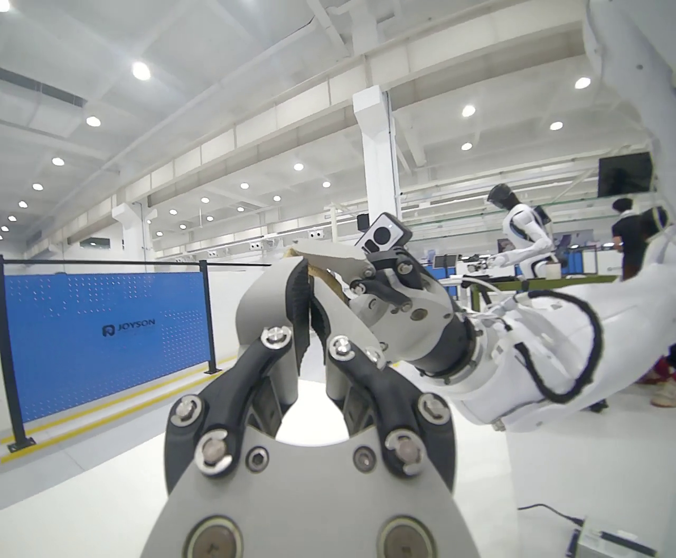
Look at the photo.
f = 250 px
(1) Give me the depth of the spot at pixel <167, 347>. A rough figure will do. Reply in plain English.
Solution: The z-distance from the camera to the spot at pixel <167, 347> is 221 centimeters.
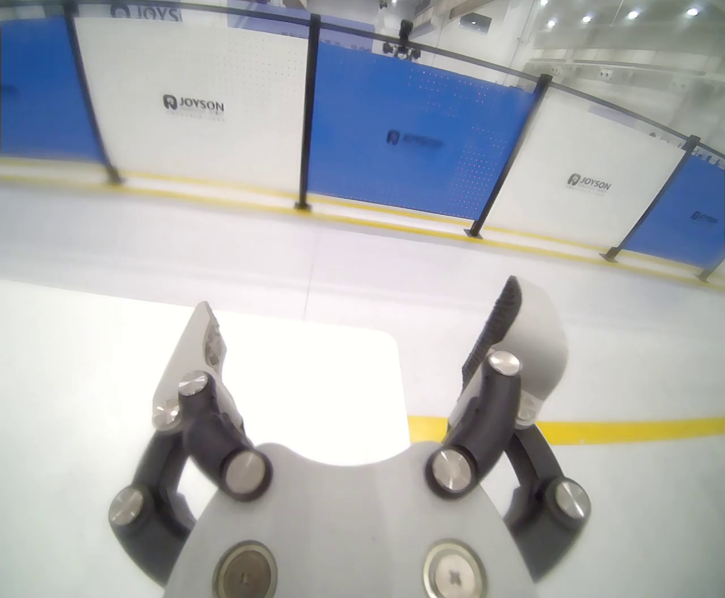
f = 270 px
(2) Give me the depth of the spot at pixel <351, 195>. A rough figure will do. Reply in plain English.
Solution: The z-distance from the camera to the spot at pixel <351, 195> is 211 centimeters.
